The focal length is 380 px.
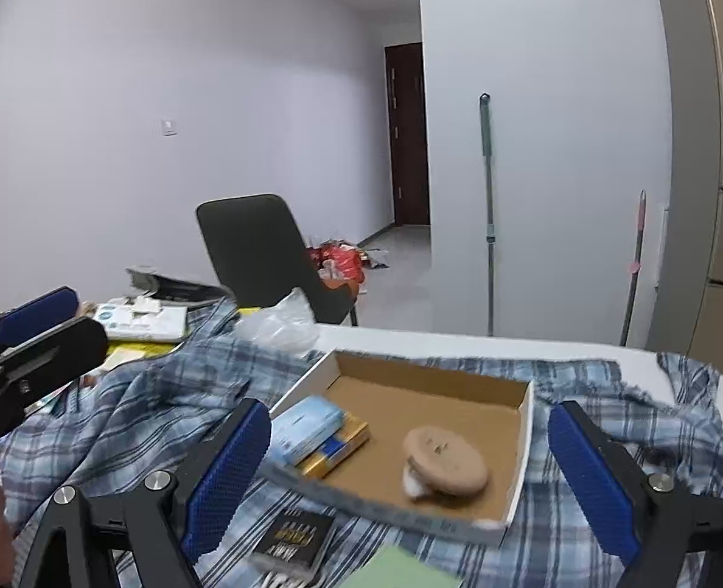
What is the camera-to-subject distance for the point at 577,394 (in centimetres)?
36.8

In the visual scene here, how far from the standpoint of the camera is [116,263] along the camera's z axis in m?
1.493

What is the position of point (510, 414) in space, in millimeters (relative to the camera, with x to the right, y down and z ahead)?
(160, 132, 369)

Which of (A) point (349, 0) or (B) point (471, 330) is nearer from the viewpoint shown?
(B) point (471, 330)

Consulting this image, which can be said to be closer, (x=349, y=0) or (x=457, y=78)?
(x=457, y=78)

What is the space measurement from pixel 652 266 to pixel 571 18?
100.4 cm

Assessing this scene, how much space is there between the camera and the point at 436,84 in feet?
4.148

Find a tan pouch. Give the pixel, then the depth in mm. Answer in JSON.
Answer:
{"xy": [448, 465], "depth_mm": 277}

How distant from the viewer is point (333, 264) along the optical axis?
2469 millimetres

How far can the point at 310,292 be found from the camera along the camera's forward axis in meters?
1.195

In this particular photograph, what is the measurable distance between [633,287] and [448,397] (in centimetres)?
88.9

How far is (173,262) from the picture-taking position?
1822 mm

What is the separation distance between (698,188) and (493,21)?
93.6cm

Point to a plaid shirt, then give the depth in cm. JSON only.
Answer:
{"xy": [621, 429], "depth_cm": 29.3}

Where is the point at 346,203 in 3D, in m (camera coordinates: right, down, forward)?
(-0.148, -0.841, 3.429)

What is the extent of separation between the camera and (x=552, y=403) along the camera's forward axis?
14.57 inches

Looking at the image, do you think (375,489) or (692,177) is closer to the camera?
(375,489)

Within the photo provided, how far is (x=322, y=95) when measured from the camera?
2.841 metres

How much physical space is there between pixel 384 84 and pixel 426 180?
49.72 inches
